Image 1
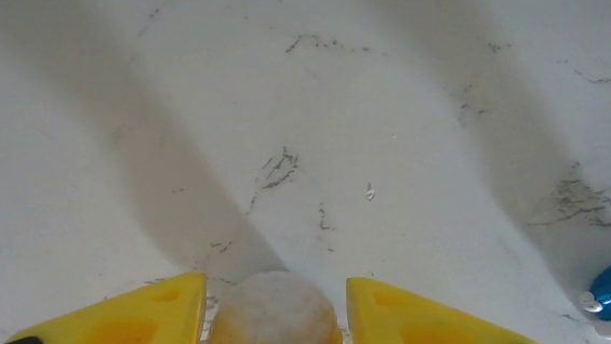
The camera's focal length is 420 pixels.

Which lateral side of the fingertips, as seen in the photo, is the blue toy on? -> right
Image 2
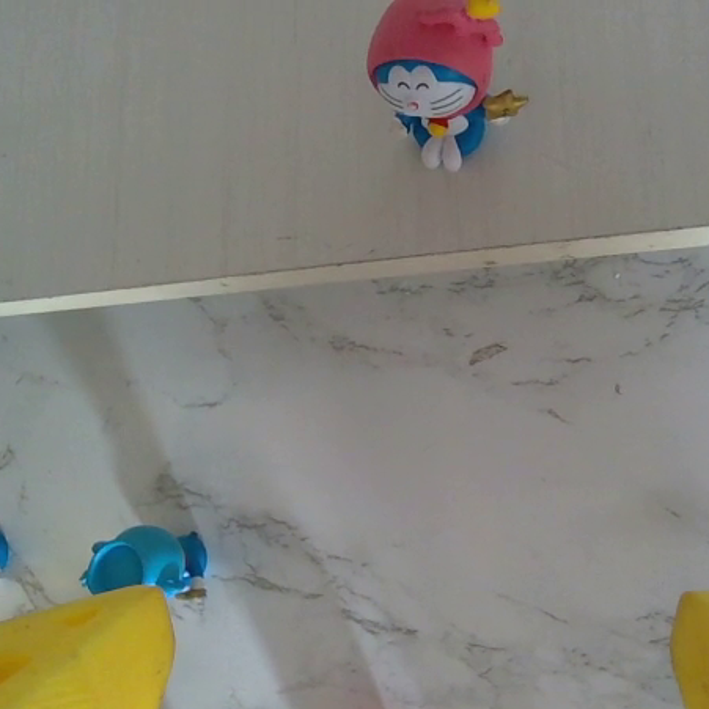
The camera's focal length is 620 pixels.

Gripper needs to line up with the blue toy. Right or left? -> left
